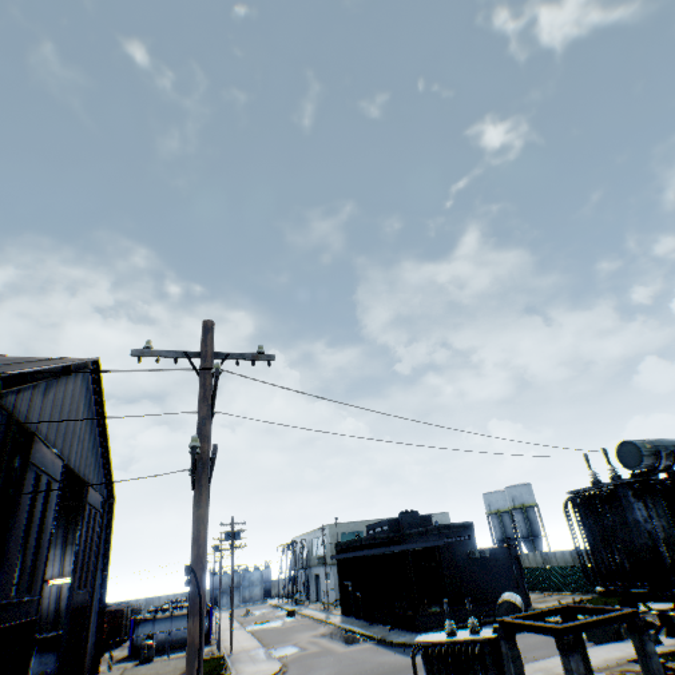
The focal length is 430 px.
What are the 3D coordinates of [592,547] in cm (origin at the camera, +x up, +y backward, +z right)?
(-639, -1237, 775)

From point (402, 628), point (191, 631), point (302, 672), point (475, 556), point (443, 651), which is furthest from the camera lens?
point (475, 556)

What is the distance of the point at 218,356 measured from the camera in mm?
7578

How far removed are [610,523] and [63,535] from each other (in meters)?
34.0

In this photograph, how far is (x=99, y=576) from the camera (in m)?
29.5

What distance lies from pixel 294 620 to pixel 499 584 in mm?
25199

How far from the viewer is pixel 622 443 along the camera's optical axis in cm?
1141

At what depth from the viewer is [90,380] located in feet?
81.6

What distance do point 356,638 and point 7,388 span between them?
3127cm

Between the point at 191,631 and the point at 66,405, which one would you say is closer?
the point at 191,631

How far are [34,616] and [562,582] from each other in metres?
42.8

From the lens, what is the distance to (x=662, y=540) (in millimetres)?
10718

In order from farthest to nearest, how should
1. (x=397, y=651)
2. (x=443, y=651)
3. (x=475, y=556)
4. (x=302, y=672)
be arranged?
(x=475, y=556) > (x=397, y=651) > (x=302, y=672) > (x=443, y=651)

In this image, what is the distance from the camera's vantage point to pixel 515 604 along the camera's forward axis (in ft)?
40.2

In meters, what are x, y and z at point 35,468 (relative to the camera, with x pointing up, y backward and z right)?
(-5.00, -16.54, -11.27)

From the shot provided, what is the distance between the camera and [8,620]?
48.0ft

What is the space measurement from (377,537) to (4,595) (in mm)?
33397

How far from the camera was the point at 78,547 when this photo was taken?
76.2 feet

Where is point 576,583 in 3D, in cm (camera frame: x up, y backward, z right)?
(-2321, -3834, 2252)

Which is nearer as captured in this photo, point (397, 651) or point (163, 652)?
point (397, 651)

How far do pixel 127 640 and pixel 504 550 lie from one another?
4328cm

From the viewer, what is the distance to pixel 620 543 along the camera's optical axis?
454 inches

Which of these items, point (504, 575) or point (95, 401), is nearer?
point (95, 401)
